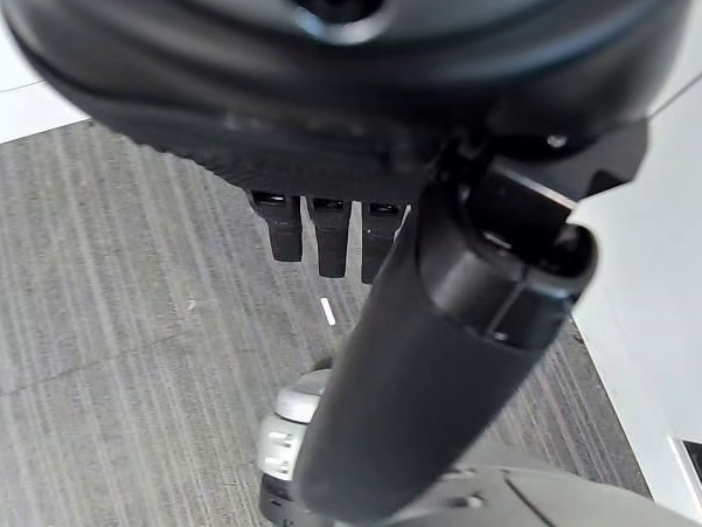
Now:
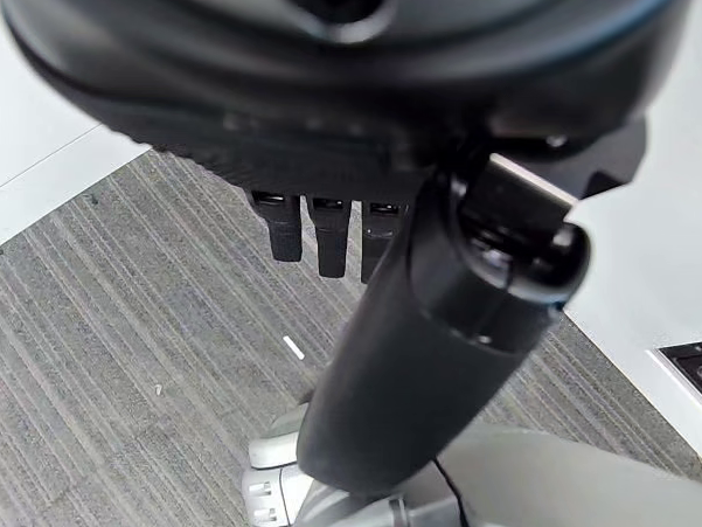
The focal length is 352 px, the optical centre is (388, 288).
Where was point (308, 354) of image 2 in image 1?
[339, 323]
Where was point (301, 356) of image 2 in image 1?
[332, 323]
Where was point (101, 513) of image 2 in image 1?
[99, 400]
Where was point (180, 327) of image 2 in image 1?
[230, 254]
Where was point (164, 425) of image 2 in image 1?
[184, 340]
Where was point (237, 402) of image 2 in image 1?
[258, 343]
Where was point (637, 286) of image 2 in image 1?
[685, 373]
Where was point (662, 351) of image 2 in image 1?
[686, 444]
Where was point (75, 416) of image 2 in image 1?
[106, 302]
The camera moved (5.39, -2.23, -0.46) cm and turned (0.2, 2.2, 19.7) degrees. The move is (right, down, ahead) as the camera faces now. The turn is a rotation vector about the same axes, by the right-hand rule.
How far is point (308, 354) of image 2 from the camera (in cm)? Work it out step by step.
Same point in image 1: (339, 323)
Lens distortion: small
With the camera's turn undone = (339, 323) rotated by (-0.2, -2.2, -19.7) degrees = (340, 341)
Parallax in x = 340 - 308 = 32 px
Pixels from centre = 340 - 388 = -48 px
Depth = (focal length * move right - pixels from centre * move ahead) / parallax = (352 * 5.39 - (-48) * (-0.46)) / 32 = (1897.28 - 22.08) / 32 = 1875.2 / 32 = 58.6 cm
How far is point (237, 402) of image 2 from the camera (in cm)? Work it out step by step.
Same point in image 1: (258, 343)
Lens distortion: small
With the camera's turn undone = (258, 343) rotated by (-0.2, -2.2, -19.7) degrees = (270, 389)
Parallax in x = 270 - 237 = 33 px
Pixels from centre = 270 - 388 = -118 px
Depth = (focal length * move right - pixels from centre * move ahead) / parallax = (352 * 5.39 - (-118) * (-0.46)) / 33 = (1897.28 - 54.28) / 33 = 1843 / 33 = 55.8 cm
